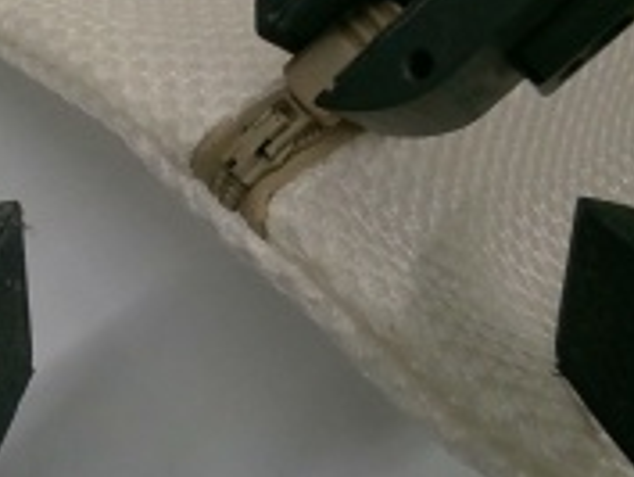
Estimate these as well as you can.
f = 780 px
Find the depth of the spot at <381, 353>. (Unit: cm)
10.6 centimetres.
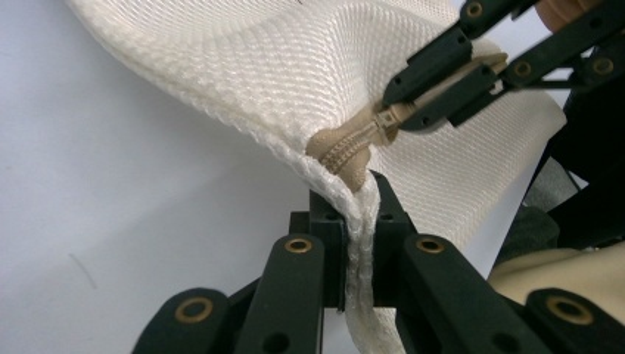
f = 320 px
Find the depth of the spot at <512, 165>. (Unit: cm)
18.9 centimetres.
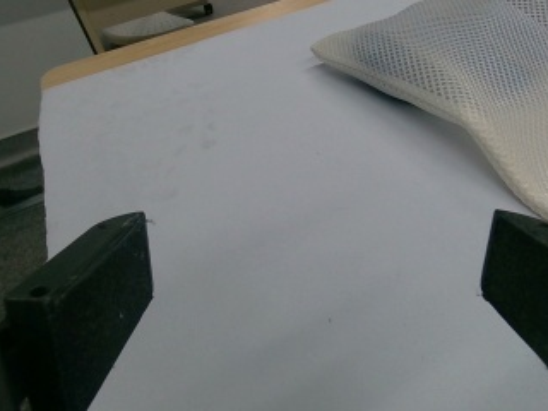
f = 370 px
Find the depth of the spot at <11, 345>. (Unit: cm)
6.1 centimetres.
